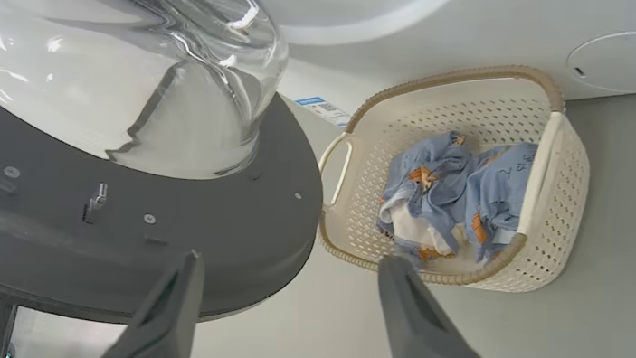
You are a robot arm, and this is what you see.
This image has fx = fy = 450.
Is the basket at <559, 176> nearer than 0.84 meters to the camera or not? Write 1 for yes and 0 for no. 1
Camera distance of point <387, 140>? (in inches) That's 24.6 inches.
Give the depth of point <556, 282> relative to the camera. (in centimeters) Roughly 46.9 centimeters from the viewpoint.
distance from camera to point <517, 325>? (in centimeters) 48.0 centimeters from the camera.
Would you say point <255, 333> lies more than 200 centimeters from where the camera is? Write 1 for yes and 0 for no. 0
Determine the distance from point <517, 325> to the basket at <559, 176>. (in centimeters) My estimate is 17.7 centimeters.
